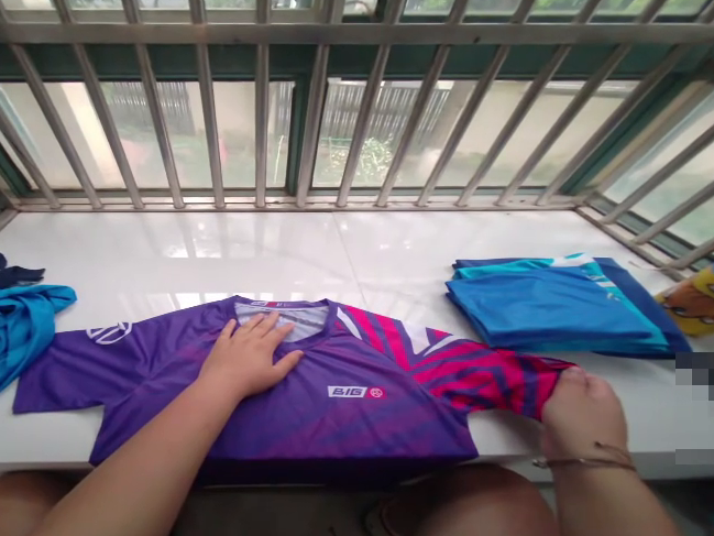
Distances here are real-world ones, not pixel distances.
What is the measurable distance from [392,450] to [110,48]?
2.991 feet

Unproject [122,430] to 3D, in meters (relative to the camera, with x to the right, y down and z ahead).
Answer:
(-0.291, 0.274, 0.355)

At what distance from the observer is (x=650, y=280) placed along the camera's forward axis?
88.9 centimetres

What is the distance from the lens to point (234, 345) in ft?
1.499

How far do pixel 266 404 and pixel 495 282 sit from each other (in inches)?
17.81

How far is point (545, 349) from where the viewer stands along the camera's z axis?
23.62 inches

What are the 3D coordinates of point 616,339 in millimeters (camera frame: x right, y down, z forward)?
(347, 138, 600)

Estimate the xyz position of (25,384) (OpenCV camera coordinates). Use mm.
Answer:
(-454, 217, 358)

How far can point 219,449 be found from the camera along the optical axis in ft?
1.233

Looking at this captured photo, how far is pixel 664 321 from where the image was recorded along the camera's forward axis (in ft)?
2.180

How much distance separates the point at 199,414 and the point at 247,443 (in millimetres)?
115

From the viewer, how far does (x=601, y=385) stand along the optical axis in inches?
19.15

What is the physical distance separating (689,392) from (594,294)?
1.033ft

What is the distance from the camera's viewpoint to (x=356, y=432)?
43.9 cm

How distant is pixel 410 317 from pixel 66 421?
0.555 meters

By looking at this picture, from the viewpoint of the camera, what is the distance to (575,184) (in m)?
1.090

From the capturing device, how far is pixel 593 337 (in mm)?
591
